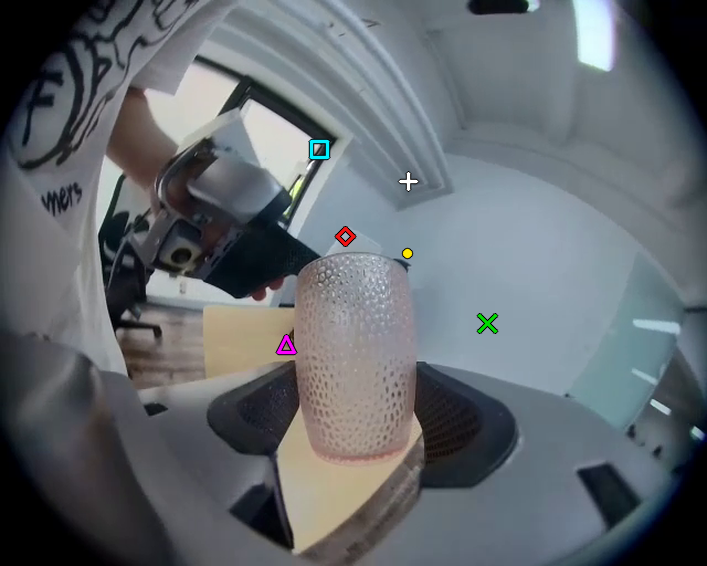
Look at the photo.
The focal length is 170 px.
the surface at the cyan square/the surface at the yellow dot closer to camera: surface at the cyan square
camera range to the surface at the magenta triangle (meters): 0.47
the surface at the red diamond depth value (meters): 0.41
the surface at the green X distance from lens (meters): 1.18
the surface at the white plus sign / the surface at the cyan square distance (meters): 1.08
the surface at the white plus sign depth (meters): 1.79
